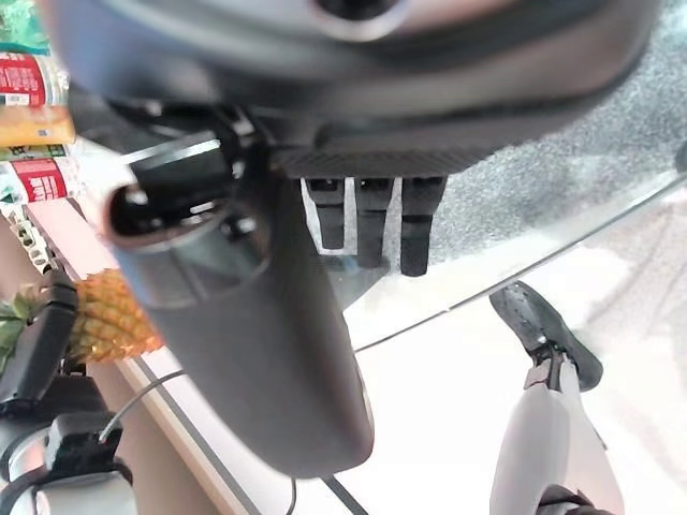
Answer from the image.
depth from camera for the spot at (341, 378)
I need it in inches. Maybe 2.4 inches.
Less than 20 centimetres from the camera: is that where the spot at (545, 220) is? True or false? False
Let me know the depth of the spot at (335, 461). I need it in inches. I'd say 2.7 inches.
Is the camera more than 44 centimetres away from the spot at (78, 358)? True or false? False
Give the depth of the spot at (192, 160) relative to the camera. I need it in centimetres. Looks like 4.7 centimetres.
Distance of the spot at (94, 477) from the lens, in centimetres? 17.9 centimetres.
